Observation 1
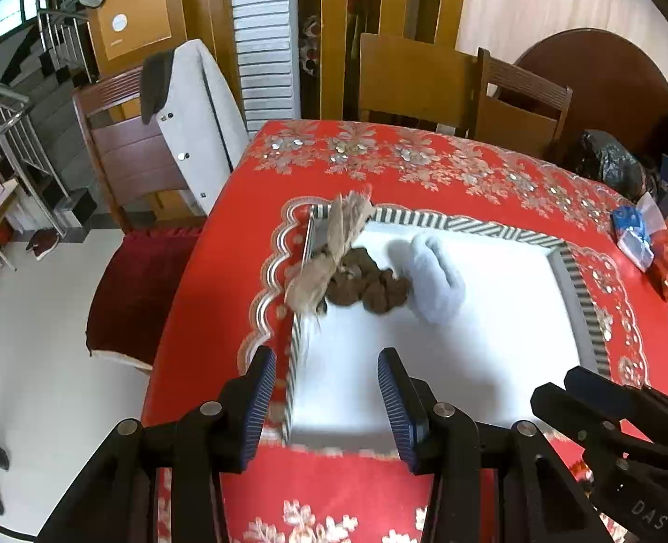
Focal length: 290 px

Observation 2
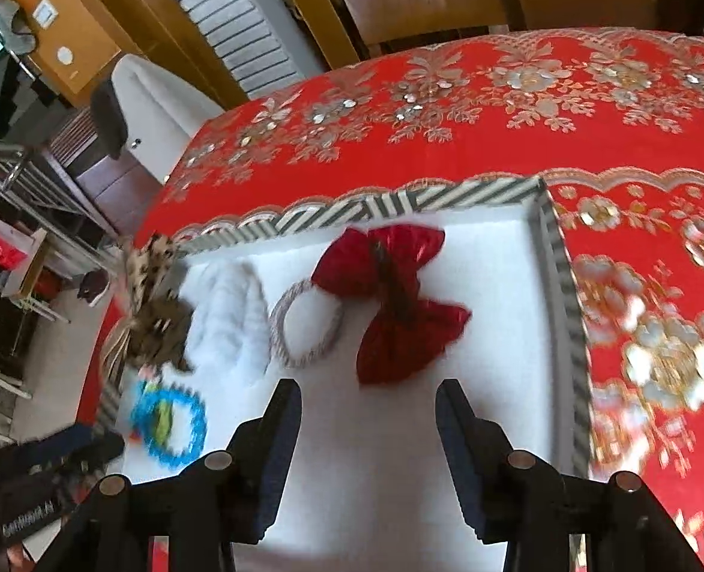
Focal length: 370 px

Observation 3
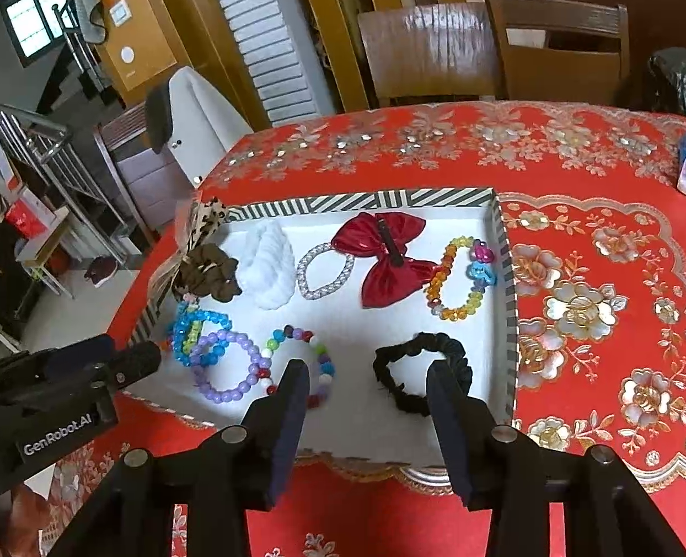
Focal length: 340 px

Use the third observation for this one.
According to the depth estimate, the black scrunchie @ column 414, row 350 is 24 cm from the camera.
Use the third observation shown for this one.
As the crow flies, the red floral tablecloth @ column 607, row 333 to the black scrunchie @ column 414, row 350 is 15 cm.
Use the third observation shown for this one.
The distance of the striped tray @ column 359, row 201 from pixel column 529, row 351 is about 20 cm.
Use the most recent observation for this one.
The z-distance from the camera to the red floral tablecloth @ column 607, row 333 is 20 cm.
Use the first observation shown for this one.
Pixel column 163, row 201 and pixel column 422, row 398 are 137 cm apart.
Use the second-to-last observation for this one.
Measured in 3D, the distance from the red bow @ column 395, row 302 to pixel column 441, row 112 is 20 cm.
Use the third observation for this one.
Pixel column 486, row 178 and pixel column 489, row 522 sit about 33 cm from each other.
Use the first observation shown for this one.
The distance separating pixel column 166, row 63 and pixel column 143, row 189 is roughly 38 cm.
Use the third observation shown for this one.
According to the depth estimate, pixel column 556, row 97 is 64 cm from the camera.
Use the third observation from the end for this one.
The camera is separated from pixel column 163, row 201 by 113 cm.
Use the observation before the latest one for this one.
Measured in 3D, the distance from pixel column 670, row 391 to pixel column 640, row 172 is 16 cm.
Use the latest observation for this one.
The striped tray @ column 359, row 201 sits 32 cm from the camera.
